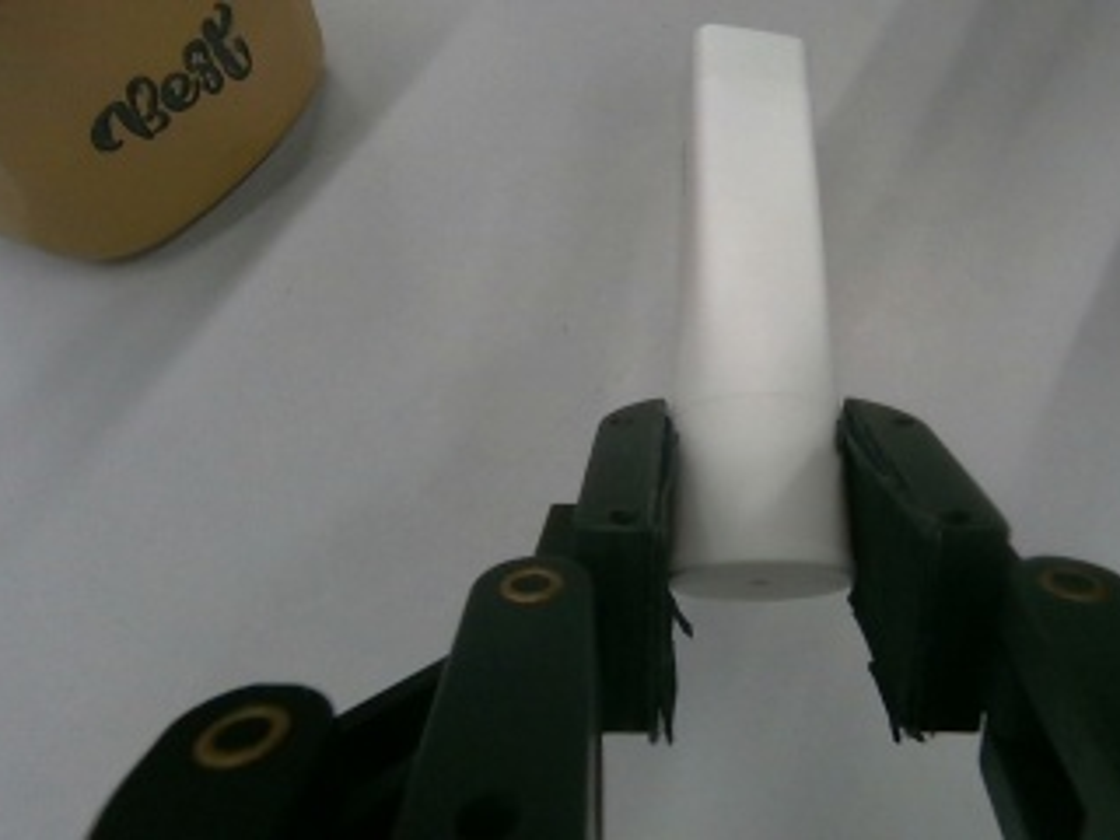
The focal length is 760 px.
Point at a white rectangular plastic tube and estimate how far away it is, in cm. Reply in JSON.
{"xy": [750, 316], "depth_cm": 8.7}
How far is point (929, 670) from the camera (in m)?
0.073
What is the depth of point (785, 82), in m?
0.101
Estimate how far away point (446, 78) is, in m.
0.180
